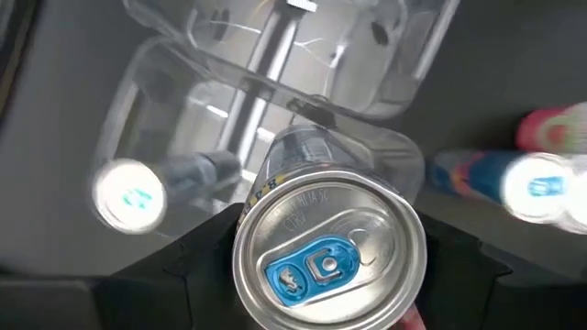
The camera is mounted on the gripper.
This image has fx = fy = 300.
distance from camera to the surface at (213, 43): 13.4 inches
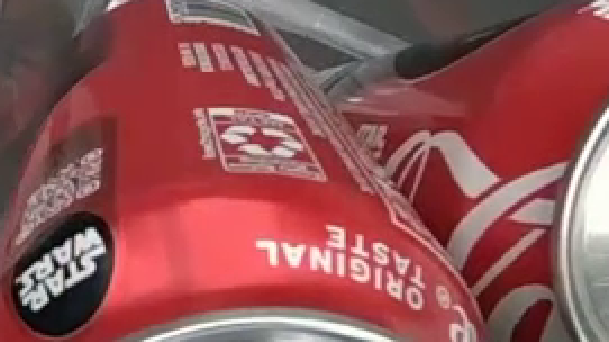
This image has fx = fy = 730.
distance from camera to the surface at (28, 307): 2.7 inches
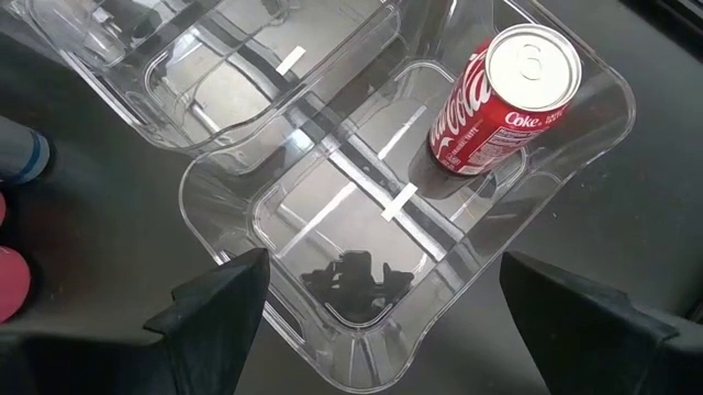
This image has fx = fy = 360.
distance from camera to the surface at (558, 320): 3.2 inches
